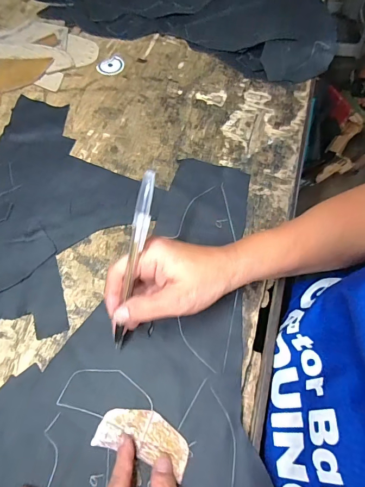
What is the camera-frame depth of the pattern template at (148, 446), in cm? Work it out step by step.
Opposite edges: (101, 420), (188, 459)
Physical size across the view ≈ 7.9 cm
Apparent size = √((188 - 101)² + (459 - 420)²) = 95 px
Focal length ≈ 340 px
Depth = focal length × physical size / apparent size = 340 × 7.9 / 95 = 28.3 cm
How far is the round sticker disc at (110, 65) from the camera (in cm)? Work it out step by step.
Opposite edges: (98, 72), (123, 60)
Physical size across the view ≈ 4.0 cm
Apparent size = √((123 - 98)² + (72 - 60)²) = 28 px
Depth = focal length × physical size / apparent size = 340 × 4.0 / 28 = 48.6 cm
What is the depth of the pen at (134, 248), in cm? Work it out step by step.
Opposite edges: (150, 169), (117, 348)
Physical size across the view ≈ 14.3 cm
Apparent size = √((150 - 117)² + (348 - 169)²) = 182 px
Depth = focal length × physical size / apparent size = 340 × 14.3 / 182 = 26.7 cm
